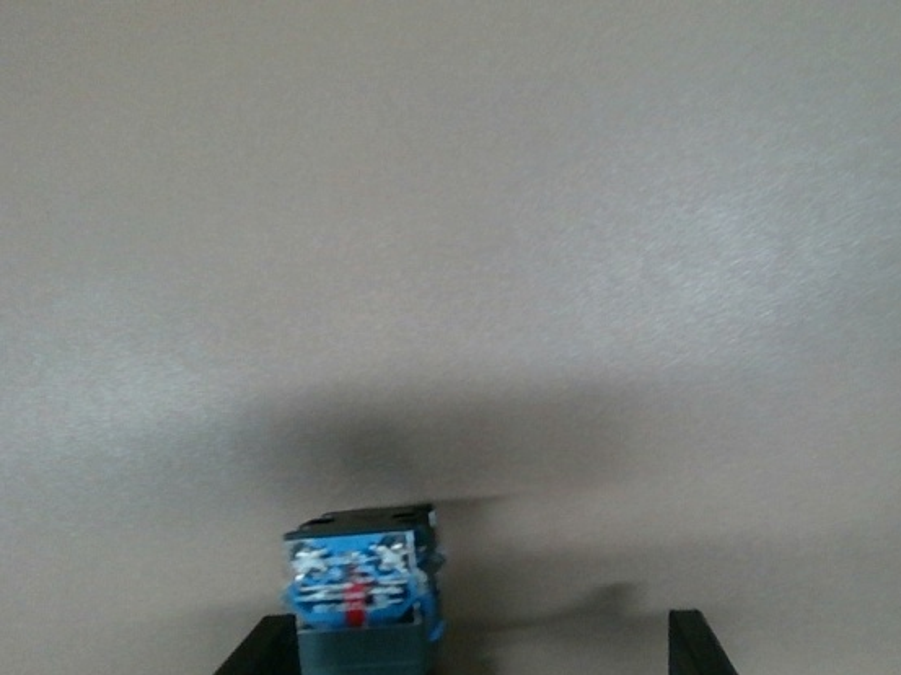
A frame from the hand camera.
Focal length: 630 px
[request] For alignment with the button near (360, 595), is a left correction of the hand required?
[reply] Yes.
